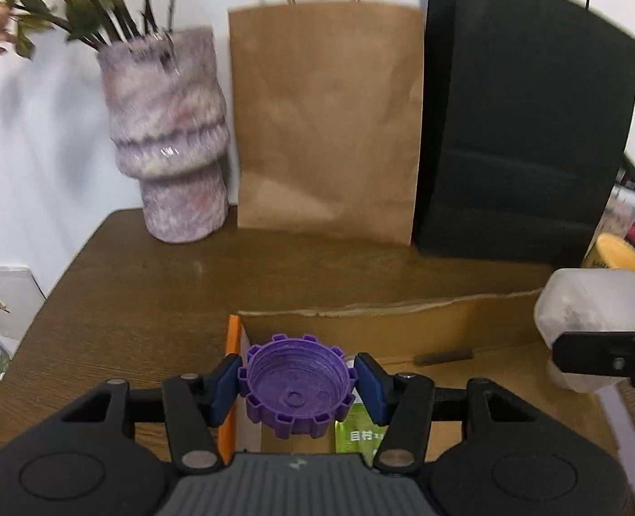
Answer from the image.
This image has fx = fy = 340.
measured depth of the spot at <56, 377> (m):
0.23
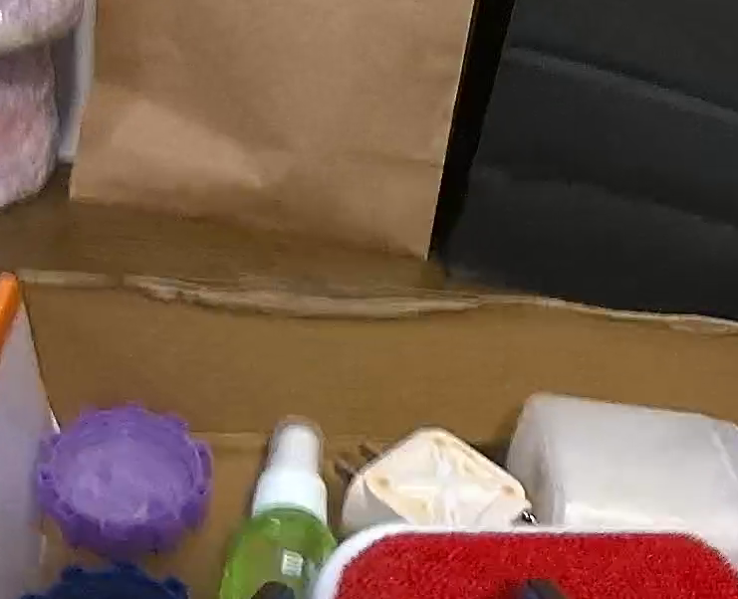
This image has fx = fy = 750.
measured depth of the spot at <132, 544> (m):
0.19
